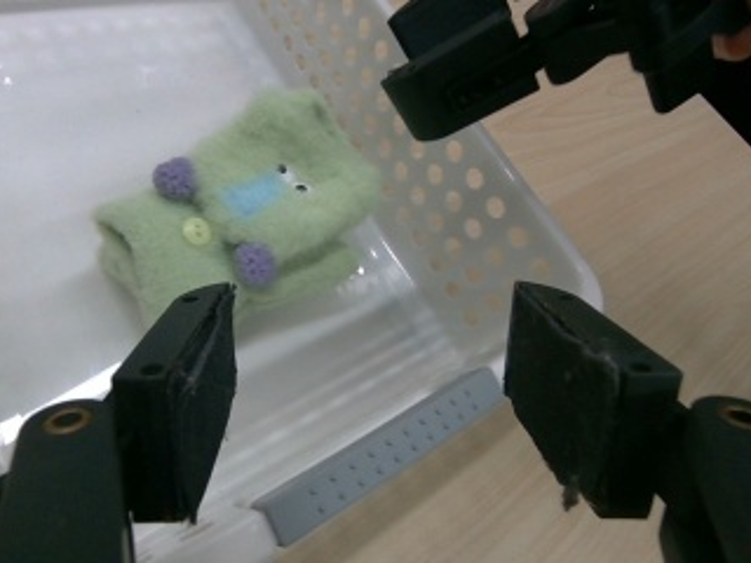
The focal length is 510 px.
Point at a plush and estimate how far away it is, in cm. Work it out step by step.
Location: (252, 205)
Opposite edges: (193, 151), (294, 298)
Apparent size = sqrt((294 - 193)**2 + (298 - 151)**2) = 178 px
Physical size ~ 7.0 cm
Depth = focal length * physical size / apparent size = 510 * 7.0 / 178 = 20.1 cm
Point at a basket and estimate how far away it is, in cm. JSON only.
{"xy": [17, 104], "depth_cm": 23.6}
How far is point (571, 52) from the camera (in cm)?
14.5
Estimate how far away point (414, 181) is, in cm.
23.9
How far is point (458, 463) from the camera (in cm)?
22.6
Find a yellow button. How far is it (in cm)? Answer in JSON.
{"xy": [195, 228], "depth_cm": 19.1}
